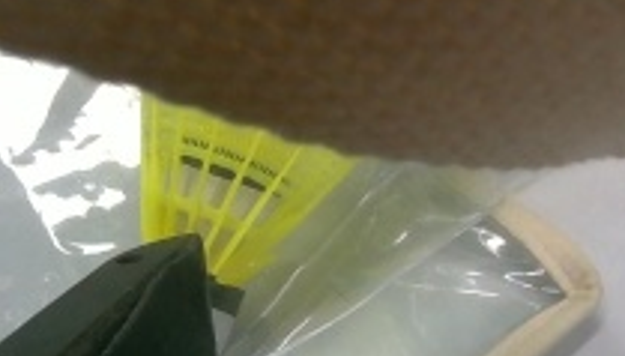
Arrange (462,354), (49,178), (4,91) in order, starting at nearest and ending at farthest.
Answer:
1. (462,354)
2. (49,178)
3. (4,91)

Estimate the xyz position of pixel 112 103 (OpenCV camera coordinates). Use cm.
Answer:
(-6.3, -2.4, 22.8)

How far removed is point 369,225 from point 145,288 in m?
0.106

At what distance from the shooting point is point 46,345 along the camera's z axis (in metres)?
0.068

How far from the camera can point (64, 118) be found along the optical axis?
223 millimetres

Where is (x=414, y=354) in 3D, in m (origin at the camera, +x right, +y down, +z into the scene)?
(0.025, 0.043, 0.154)

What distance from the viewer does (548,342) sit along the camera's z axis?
147 mm

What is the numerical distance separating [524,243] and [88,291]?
0.393ft

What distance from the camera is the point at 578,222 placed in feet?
0.619

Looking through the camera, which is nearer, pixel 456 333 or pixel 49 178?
pixel 456 333

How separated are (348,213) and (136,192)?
6.3 cm

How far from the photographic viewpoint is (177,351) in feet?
0.278

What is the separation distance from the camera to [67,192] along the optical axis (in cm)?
20.0

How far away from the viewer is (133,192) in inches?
7.87

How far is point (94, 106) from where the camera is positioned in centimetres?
22.7

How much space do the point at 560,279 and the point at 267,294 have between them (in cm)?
7.5

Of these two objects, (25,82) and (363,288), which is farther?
(25,82)
